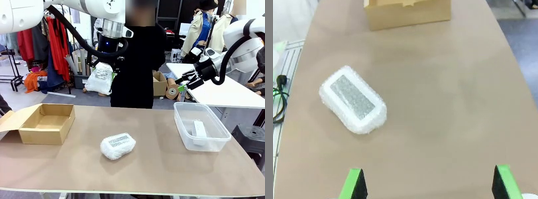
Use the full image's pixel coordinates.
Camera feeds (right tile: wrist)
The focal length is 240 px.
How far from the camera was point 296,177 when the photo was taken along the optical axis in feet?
1.52

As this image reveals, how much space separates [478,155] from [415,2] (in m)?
0.43

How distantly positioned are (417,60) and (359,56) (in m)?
0.16

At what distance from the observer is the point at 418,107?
52.4 cm

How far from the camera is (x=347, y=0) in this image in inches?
32.57

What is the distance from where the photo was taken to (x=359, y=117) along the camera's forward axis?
1.523 feet

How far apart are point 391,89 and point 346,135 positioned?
0.15 metres

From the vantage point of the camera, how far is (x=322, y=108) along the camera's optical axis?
1.829 ft

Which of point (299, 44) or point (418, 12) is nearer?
point (418, 12)

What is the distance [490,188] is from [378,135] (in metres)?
0.25

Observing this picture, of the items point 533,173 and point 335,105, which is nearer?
point 533,173

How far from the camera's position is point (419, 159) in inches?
17.96

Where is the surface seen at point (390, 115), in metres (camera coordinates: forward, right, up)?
(0.522, -0.032, -0.035)

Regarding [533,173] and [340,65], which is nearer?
[533,173]

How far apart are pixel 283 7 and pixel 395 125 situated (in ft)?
5.85

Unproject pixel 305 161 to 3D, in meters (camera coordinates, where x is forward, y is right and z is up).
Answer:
(0.483, -0.219, -0.132)

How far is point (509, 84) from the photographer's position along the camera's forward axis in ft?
1.74

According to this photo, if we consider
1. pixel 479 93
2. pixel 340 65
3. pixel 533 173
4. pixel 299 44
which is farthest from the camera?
pixel 299 44

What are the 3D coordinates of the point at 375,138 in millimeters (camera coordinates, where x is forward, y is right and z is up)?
(495, -63, -80)

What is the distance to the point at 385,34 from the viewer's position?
26.73 inches

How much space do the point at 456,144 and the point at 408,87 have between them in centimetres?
17.6

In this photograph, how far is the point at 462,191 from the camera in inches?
16.11

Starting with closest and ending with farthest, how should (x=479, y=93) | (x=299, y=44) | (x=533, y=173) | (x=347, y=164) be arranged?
(x=533, y=173) → (x=347, y=164) → (x=479, y=93) → (x=299, y=44)
